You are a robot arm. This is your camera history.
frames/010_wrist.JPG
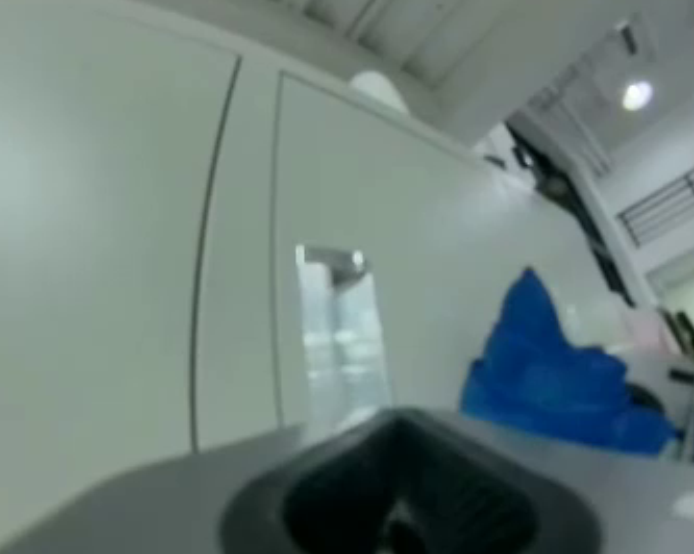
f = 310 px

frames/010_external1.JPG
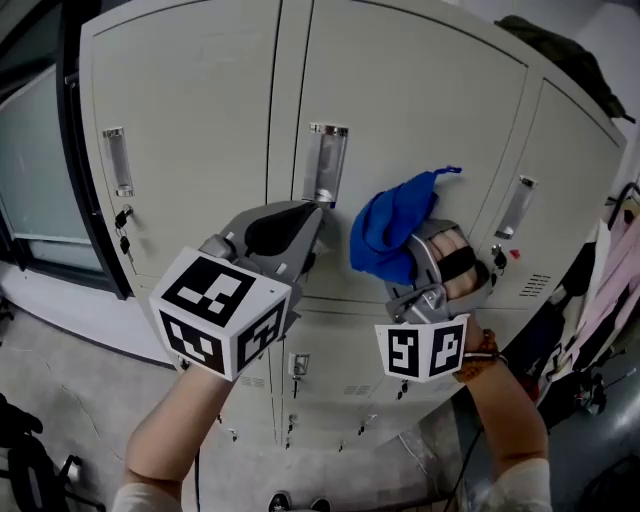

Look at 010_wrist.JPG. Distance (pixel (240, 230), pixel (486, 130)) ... 58.4 in.
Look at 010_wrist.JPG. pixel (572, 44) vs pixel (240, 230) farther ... Pixel (572, 44).
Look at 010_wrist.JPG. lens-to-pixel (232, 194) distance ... 5.9 in.
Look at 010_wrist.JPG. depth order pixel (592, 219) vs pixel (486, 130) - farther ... Pixel (592, 219).
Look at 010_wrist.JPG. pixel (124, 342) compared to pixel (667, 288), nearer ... Pixel (124, 342).
